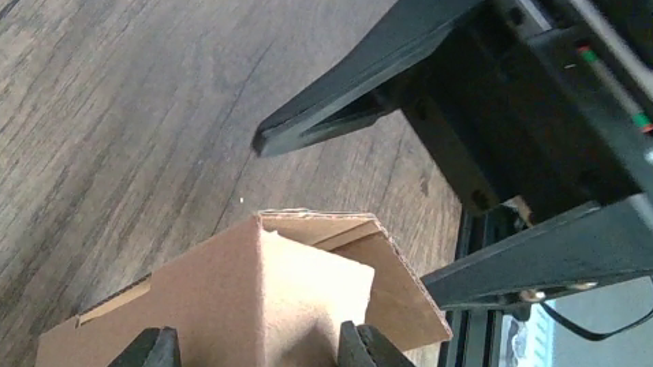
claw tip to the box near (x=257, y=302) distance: 1.7 cm
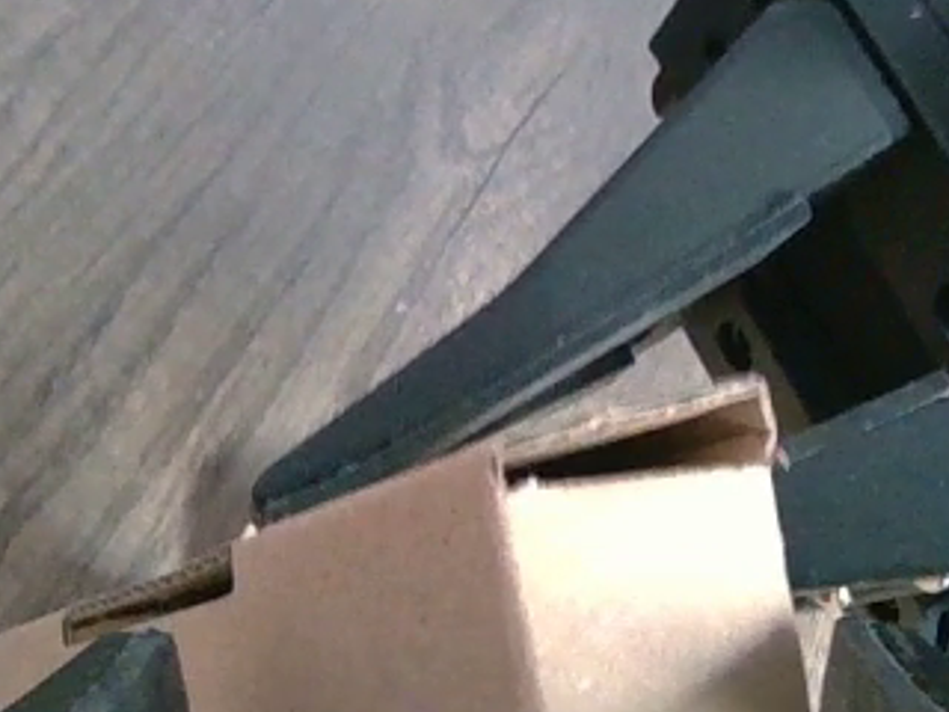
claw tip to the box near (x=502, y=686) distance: 1.4 cm
